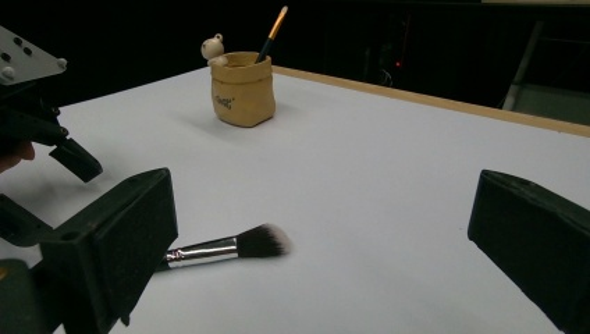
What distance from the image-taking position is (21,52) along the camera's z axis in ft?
0.67

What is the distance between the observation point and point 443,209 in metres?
0.24

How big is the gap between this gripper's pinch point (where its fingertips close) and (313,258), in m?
0.11

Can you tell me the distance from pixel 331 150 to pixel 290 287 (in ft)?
0.56

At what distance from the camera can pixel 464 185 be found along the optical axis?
0.861 feet

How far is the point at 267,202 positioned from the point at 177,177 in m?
0.10

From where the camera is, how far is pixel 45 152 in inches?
13.64

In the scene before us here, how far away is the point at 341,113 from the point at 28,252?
34.7 cm

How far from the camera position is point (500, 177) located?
0.08m

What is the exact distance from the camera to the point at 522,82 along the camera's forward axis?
4.401 feet

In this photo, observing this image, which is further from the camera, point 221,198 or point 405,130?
point 405,130

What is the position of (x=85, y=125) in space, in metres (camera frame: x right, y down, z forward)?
(-0.282, -0.055, 0.405)

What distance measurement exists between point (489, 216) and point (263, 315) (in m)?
0.14

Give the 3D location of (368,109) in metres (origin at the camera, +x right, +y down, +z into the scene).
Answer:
(0.101, -0.079, 0.416)

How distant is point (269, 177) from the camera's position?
0.29m

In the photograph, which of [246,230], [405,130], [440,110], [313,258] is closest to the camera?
[313,258]

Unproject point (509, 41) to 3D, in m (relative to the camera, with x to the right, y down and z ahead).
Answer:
(0.975, -0.569, 1.358)

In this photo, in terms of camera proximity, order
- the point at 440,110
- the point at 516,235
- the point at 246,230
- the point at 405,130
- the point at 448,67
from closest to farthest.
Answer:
the point at 516,235 < the point at 246,230 < the point at 405,130 < the point at 440,110 < the point at 448,67

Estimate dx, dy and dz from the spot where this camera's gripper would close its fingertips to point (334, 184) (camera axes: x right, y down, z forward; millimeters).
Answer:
(28, 9, 162)

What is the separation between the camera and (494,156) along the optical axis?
300 millimetres

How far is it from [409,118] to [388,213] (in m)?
0.19

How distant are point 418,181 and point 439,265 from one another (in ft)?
0.31

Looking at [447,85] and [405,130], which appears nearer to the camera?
[405,130]

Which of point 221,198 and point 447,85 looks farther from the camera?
point 447,85

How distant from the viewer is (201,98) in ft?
1.57

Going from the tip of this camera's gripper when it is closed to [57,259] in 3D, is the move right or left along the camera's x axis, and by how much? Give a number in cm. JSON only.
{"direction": "left", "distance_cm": 5.1}

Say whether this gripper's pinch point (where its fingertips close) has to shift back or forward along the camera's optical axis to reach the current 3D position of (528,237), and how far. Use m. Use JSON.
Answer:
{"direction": "back", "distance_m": 0.042}
